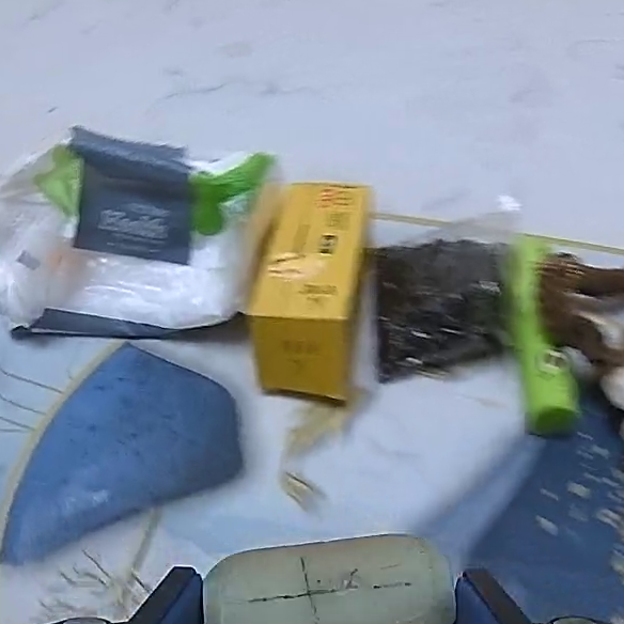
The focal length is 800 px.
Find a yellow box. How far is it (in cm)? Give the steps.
Position in the image: (311, 293)
Edges: (251, 286), (359, 298)
Span in pixels = sqrt((359 - 251)^2 + (298 - 286)^2) = 109 px
True span: about 3.5 cm
Depth = focal length * true span / span in pixels = 800 * 3.5 / 109 = 25.7 cm
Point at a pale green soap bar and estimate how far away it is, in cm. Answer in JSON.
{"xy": [327, 608], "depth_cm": 13.8}
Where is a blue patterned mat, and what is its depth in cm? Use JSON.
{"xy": [124, 432], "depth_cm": 26.1}
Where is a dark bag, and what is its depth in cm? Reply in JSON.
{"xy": [434, 314], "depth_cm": 26.6}
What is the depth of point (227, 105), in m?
0.380
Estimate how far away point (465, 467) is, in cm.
25.1
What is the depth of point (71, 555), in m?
0.234
